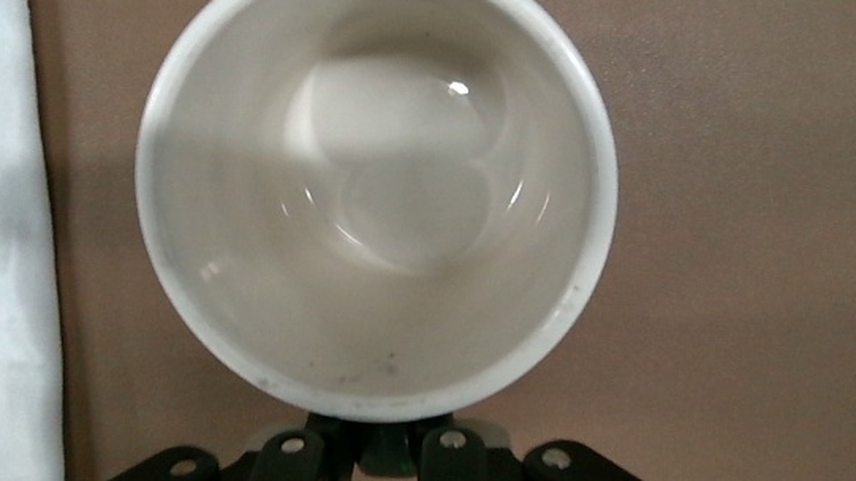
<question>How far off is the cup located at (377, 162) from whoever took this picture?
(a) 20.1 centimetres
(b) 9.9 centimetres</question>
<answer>(a) 20.1 centimetres</answer>
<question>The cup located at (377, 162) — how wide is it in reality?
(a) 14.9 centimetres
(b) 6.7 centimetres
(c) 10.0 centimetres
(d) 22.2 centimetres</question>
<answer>(c) 10.0 centimetres</answer>
